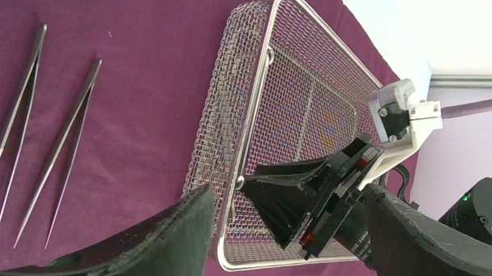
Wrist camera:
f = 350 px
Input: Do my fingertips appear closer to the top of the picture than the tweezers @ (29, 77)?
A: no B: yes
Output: A
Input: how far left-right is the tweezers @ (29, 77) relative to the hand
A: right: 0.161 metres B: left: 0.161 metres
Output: B
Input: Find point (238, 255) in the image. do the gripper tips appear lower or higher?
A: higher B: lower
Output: A
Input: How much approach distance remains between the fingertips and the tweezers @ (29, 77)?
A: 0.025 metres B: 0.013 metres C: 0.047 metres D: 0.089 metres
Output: D
